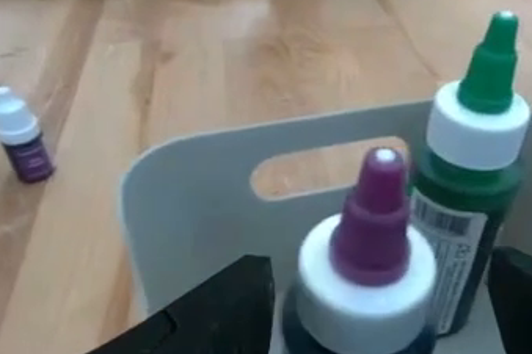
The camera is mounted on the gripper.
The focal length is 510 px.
To center on the white cap at (x=16, y=127), the arm must translate left.
Seen from the wrist camera, the dark food-coloring bottle at (x=355, y=326) sits off the gripper axis vertically, at four millimetres down.
The lateral offset of the dark food-coloring bottle at (x=355, y=326) from the gripper fingertips is seven millimetres left.
Centering the tool tip on the green-tipped bottle at (x=466, y=177) calls for a sideways translation of twenty-six millimetres right.
From the viewpoint of this photo, the dark food-coloring bottle at (x=355, y=326) is ninety-six millimetres away.
